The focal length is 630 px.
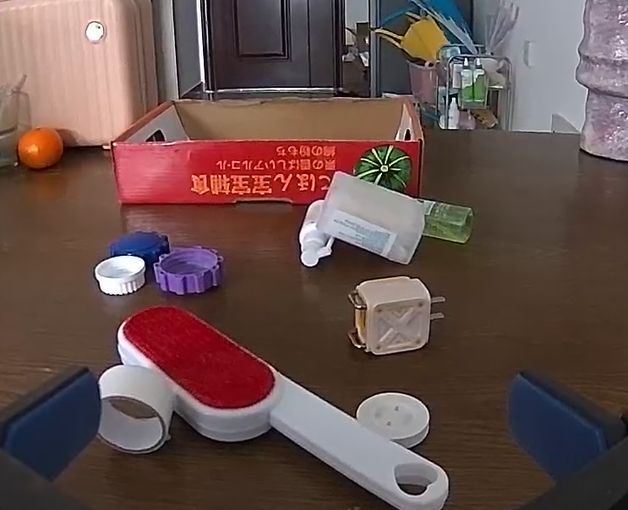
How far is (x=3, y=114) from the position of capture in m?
0.811

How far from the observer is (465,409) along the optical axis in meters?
0.358

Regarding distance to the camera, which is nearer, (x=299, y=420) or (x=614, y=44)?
(x=299, y=420)

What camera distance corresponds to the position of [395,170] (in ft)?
2.073

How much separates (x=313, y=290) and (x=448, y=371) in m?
0.139

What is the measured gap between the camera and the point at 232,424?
32.2 cm

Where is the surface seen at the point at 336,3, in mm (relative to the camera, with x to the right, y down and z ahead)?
(188, -2027, 4809)

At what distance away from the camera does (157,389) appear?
31.9 cm

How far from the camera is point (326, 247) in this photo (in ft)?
1.689

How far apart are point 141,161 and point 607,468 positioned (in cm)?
62.7

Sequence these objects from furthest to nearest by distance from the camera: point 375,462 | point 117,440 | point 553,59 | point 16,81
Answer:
1. point 553,59
2. point 16,81
3. point 117,440
4. point 375,462

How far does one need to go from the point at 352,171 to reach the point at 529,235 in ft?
0.620

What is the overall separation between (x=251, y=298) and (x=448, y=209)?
0.201 metres

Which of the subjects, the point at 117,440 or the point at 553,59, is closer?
the point at 117,440

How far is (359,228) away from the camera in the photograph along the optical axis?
51.1 centimetres

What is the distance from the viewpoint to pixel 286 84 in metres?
5.126

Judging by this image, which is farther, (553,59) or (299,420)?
(553,59)

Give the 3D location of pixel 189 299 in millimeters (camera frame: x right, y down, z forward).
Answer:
(-96, 35, 484)

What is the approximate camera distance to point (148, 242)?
0.538 m

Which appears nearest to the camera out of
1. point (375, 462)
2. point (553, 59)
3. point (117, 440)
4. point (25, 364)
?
point (375, 462)

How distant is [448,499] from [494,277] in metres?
0.250

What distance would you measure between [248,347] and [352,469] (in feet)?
0.501

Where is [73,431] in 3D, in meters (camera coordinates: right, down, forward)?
(-0.047, 0.035, 0.114)
